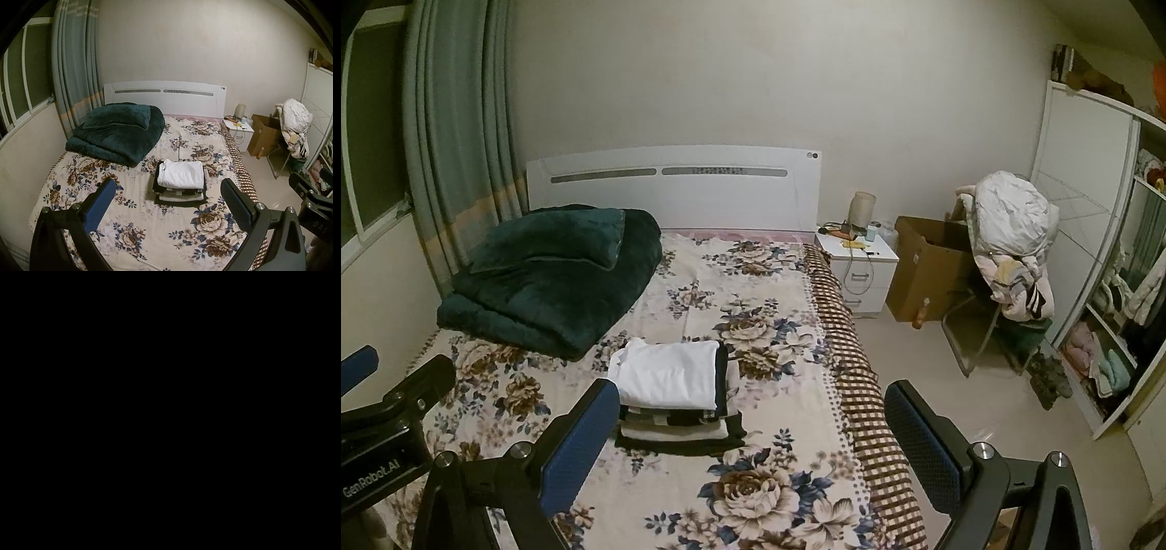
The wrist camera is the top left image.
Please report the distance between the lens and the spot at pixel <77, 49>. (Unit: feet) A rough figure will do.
4 feet or so.
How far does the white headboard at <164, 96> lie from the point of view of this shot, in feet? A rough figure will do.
It's roughly 6 feet from the lens.
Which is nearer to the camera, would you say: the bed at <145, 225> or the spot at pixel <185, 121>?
I'd say the bed at <145, 225>.
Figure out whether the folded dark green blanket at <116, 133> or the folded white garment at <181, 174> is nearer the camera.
The folded white garment is nearer the lens.
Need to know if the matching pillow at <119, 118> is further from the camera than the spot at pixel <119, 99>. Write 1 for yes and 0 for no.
0
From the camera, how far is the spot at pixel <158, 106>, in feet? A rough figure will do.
I'd estimate 6 feet.
